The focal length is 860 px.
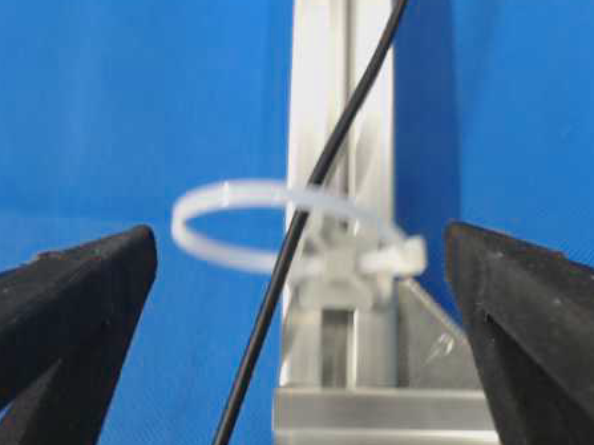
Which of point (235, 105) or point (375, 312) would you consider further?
point (235, 105)

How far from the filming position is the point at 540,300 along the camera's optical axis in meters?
0.108

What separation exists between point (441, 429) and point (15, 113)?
0.168m

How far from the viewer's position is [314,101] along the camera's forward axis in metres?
0.247

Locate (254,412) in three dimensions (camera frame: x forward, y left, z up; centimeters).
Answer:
(24.0, 1.2, -5.2)

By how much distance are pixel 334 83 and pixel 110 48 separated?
0.084 metres

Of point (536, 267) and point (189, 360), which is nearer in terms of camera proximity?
point (536, 267)

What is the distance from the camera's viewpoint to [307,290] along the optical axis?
219mm

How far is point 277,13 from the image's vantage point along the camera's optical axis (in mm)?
291

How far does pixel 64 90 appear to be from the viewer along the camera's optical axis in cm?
28.2

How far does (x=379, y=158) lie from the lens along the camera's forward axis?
23.9cm

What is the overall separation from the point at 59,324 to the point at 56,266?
0.042 ft

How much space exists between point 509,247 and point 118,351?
0.212ft

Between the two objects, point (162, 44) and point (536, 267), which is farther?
point (162, 44)

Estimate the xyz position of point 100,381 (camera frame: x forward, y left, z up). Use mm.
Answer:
(134, 30, -25)

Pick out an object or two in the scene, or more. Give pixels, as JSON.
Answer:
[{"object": "wire", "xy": [334, 150]}]

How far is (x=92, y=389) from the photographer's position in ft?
0.431

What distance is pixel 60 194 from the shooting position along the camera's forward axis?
10.54 inches
